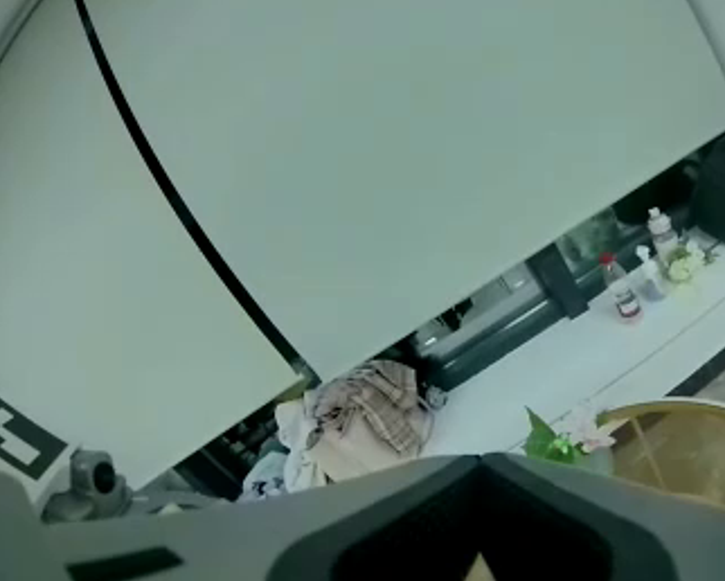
How far off is pixel column 347, row 46 from whoever took this picture?
A) 82.4 cm
B) 23.0 cm
C) 43.5 cm
Answer: A
what depth is pixel column 579, row 334 at
A) 52.5 cm
B) 87.7 cm
Answer: B
Give the depth of pixel column 613, row 41 relative to the camera.
A) 65.8 cm
B) 37.9 cm
Answer: A
Of pixel column 667, row 75 and pixel column 568, row 444, which sits deeper in the scene?
A) pixel column 667, row 75
B) pixel column 568, row 444
Answer: A
Say the depth of pixel column 440, row 48.
A) 77.9 cm
B) 169.2 cm
Answer: A
How far does pixel column 613, row 41 sit from pixel column 568, row 444?
A) 171.3 cm
B) 107.4 cm
C) 67.3 cm
D) 273.3 cm
Answer: B
Quick sanity check: pixel column 397, row 381 more than 50 cm out from the camera?
A) No
B) Yes
Answer: B
